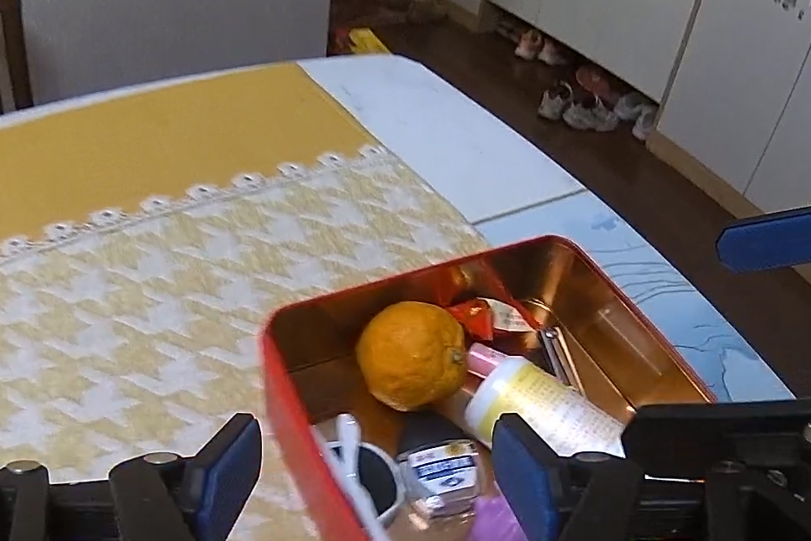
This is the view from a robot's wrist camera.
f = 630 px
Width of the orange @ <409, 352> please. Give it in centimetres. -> 5 centimetres
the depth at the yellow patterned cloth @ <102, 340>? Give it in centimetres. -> 33 centimetres
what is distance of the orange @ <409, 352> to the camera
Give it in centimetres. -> 28 centimetres
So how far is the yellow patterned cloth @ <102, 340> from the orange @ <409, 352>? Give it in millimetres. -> 179 millimetres
